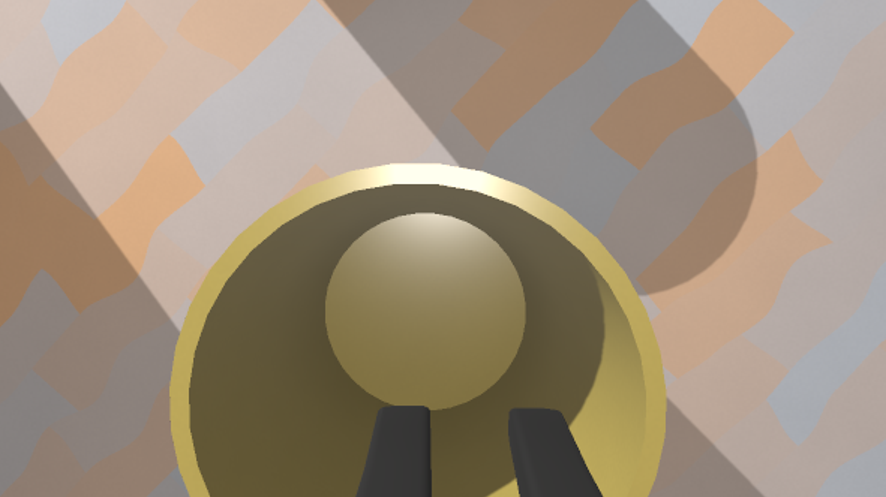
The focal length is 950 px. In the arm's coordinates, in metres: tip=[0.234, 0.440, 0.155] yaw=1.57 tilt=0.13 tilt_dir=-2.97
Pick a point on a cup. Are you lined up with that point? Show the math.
Cup: at (407, 334)
Going straight down, the gripper lands at: (456, 285)
Error right in the image ≈ -0.012 m
Error up in the image ≈ -0.013 m
Image right, in the arm's axes = (cos(yaw), sin(yaw)) = (cos(1.57), sin(1.57)) = (0.001, 1.000)
Image up, in the arm's axes = (-sin(yaw), cos(yaw)) = (-1.000, 0.001)
Move = error right * image right + error up * image up = -0.012 * (0.001, 1.000) + (-0.013) * (-1.000, 0.001) = (0.013, -0.012) m
New position = tip + move = (0.234, 0.440) + (0.013, -0.012) = (0.247, 0.428) m
Length of the move = sqrt(0.013^2 + (-0.012)^2) = 0.018 m
Lined up (within 0.02 m)? 0.018 < 0.02, so yes
